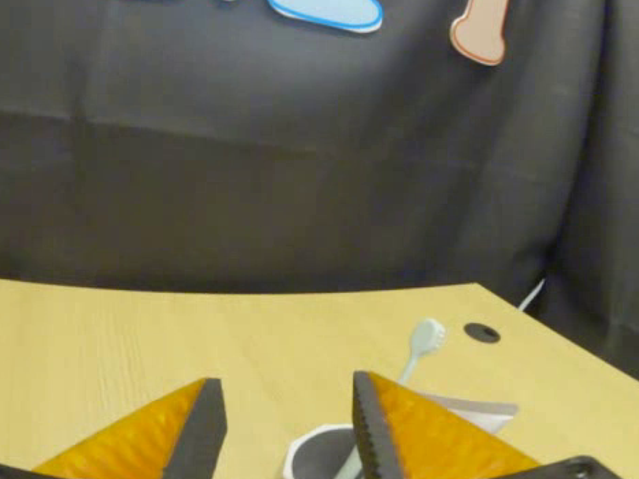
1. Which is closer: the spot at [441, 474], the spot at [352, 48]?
Between the spot at [352, 48] and the spot at [441, 474], the nearer to the camera turns out to be the spot at [441, 474].
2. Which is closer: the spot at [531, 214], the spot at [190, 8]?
Between the spot at [190, 8] and the spot at [531, 214], the nearer to the camera turns out to be the spot at [190, 8].
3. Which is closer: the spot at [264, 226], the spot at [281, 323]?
Between the spot at [281, 323] and the spot at [264, 226], the nearer to the camera turns out to be the spot at [281, 323].
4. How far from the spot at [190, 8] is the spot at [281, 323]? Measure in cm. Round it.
As the crow flies, the spot at [281, 323] to the spot at [190, 8] is 48 cm.
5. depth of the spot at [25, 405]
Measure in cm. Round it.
Judging by eye, the spot at [25, 405] is 26 cm from the camera.
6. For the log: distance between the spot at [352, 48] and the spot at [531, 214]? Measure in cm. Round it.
The spot at [352, 48] and the spot at [531, 214] are 60 cm apart.
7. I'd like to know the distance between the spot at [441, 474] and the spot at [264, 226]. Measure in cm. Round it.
Taking depth into account, the spot at [441, 474] and the spot at [264, 226] are 59 cm apart.
